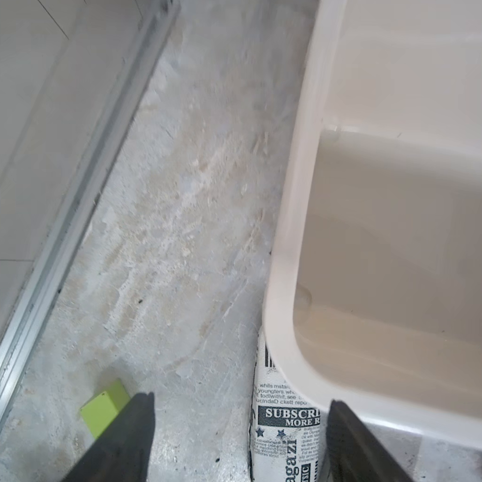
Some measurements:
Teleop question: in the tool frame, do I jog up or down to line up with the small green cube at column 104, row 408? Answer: down
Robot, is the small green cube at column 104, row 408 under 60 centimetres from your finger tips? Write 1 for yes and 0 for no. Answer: 1
